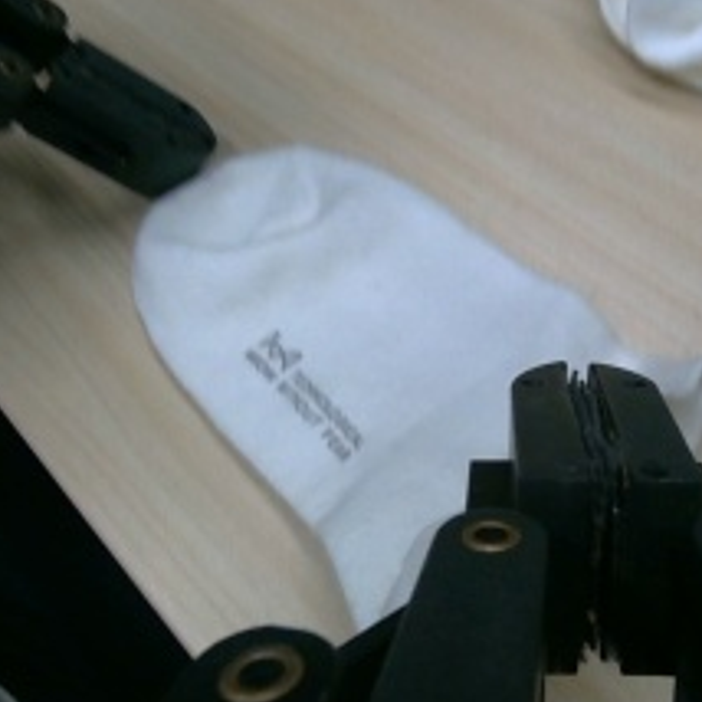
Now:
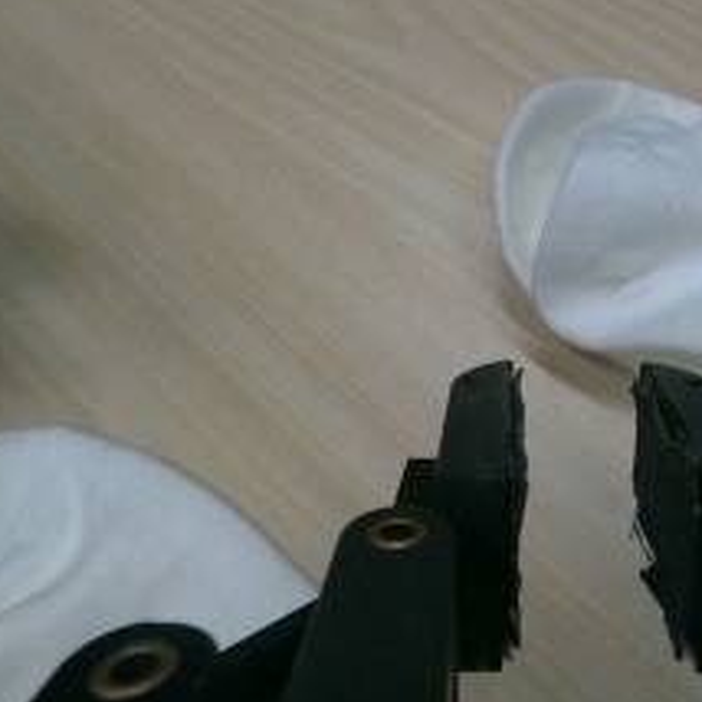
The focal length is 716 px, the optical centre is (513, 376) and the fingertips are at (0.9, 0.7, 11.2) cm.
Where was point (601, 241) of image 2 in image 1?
out of view
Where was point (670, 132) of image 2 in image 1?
out of view
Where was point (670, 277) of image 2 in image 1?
out of view
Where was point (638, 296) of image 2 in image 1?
out of view
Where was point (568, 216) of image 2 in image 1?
out of view
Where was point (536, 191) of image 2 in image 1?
out of view
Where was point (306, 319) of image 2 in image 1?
[449, 78]
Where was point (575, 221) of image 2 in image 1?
out of view
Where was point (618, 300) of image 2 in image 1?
[693, 36]
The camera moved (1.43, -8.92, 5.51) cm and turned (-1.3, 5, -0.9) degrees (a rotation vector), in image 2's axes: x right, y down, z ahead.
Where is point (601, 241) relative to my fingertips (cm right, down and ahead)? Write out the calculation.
Same point in image 1: out of view, so can't triangulate
Estimated depth ≈ 15.5 cm
Right of the camera = (x − centre x) × depth ÷ focal length = (601 − 513) × 15.5 ÷ 716 = 1.9 cm
Down from the camera = (y − centre y) × depth ÷ focal length = (241 − 376) × 15.5 ÷ 716 = -2.9 cm
Offset = (right, down, depth) − fingertips = (1.9, -2.9, 15.5) − (0.9, 0.7, 11.2) = (1.0, -3.6, 4.3) cm
Between the fingers? no
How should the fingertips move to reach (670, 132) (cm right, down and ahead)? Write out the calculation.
Same point in image 1: out of view, so can't triangulate
Estimated depth ≈ 17.1 cm
Right of the camera = (x − centre x) × depth ÷ focal length = (670 − 513) × 17.1 ÷ 716 = 3.7 cm
Down from the camera = (y − centre y) × depth ÷ focal length = (132 − 376) × 17.1 ÷ 716 = -5.8 cm
Offset = (right, down, depth) − fingertips = (3.7, -5.8, 17.1) − (0.9, 0.7, 11.2) = (2.8, -6.5, 5.9) cm
Between the fingers? no
